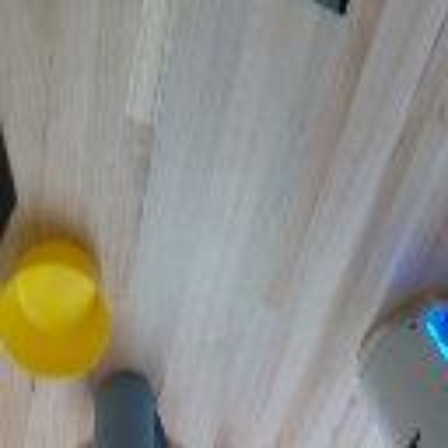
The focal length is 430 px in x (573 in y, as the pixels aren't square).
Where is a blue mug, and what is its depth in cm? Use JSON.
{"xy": [127, 418], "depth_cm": 51.8}
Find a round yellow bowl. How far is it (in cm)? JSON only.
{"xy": [54, 309], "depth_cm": 47.8}
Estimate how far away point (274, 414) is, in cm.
66.1
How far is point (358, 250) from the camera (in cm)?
55.6
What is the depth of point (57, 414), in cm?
56.0
